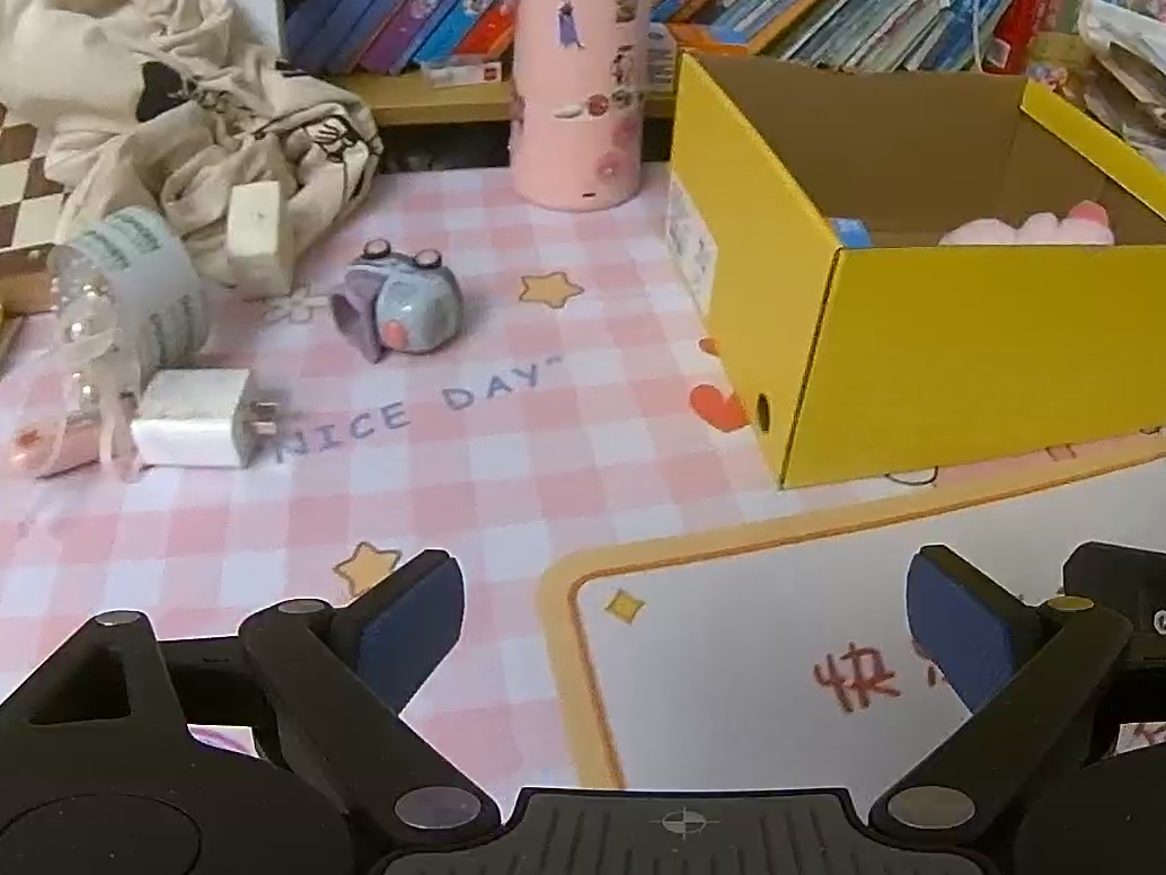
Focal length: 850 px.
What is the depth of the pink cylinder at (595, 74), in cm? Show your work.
Real size ≈ 8.4 cm
Endpoints: (512, 71), (649, 77)
Apparent size = √((649 − 512)² + (77 − 71)²) = 137 px
Depth = focal length × real size / apparent size = 850 × 8.4 / 137 = 52.1 cm
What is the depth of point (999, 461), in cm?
38.3
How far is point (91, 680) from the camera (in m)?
0.072
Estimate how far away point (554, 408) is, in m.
0.382
